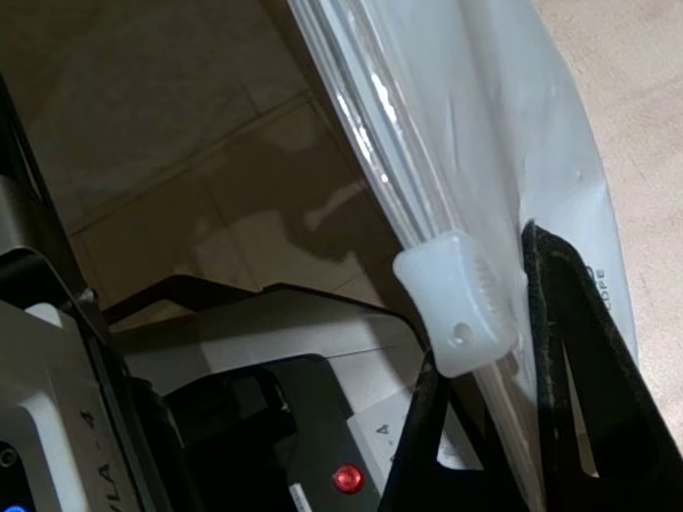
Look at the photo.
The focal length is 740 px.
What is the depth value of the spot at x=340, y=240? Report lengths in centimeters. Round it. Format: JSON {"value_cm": 109}
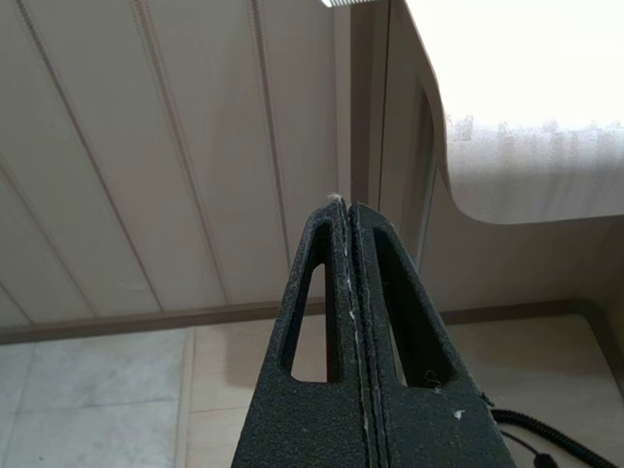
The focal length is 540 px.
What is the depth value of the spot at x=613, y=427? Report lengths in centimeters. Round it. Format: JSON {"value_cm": 101}
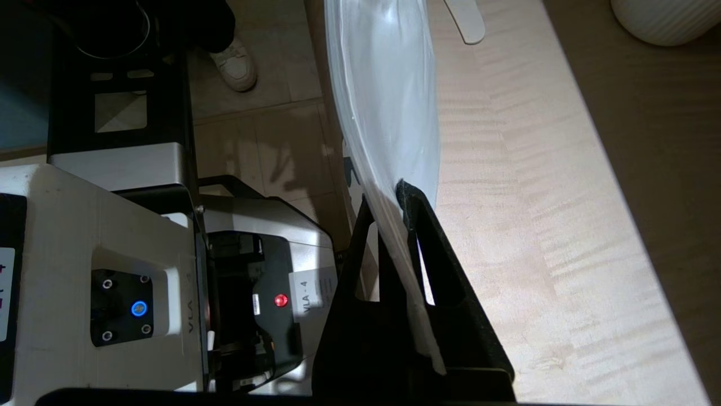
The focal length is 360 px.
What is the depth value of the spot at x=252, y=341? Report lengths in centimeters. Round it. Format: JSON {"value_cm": 80}
